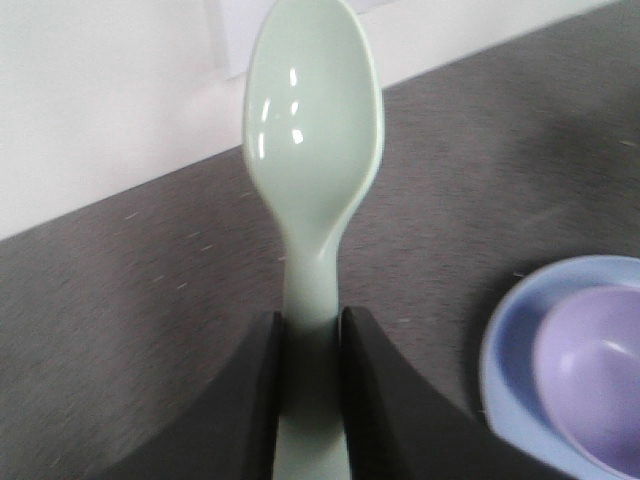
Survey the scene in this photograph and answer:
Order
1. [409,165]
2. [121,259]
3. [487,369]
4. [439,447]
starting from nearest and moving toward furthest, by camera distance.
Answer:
[439,447] → [487,369] → [121,259] → [409,165]

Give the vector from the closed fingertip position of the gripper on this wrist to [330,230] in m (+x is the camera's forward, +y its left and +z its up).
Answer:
(0.001, -0.004, 0.027)

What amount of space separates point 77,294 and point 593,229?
1.556 ft

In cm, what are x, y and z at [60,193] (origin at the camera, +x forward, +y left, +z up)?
(50.1, 25.3, 2.5)

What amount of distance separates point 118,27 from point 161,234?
0.618ft

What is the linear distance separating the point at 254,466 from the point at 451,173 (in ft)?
1.544

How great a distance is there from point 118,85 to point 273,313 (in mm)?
383

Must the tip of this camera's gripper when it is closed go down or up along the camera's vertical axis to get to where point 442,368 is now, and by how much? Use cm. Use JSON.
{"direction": "down", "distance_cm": 8.9}

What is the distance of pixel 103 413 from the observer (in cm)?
39.8

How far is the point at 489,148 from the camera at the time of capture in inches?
20.36

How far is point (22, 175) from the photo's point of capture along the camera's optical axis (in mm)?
466

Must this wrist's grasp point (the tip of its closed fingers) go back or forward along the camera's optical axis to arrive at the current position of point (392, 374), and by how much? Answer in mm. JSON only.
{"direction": "back", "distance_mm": 34}

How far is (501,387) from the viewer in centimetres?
36.8

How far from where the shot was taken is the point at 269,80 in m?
0.129

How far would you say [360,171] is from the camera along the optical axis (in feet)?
0.412

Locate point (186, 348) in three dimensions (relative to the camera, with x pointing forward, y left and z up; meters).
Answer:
(0.422, 0.107, -0.110)

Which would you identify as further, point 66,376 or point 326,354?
point 66,376

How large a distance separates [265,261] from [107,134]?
192 millimetres

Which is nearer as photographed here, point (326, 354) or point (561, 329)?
point (326, 354)

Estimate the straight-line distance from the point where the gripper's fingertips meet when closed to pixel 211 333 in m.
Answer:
0.327

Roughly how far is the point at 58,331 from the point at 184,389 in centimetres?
12.9

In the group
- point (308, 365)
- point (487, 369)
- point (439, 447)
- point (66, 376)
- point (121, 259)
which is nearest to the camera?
point (439, 447)

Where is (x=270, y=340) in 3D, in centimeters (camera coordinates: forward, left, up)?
(9.8, 0.8, -2.4)

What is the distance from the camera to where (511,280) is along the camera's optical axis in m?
0.434

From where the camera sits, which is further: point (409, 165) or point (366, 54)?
point (409, 165)

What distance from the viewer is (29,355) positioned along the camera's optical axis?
42.7 cm

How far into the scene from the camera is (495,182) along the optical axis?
0.494 metres
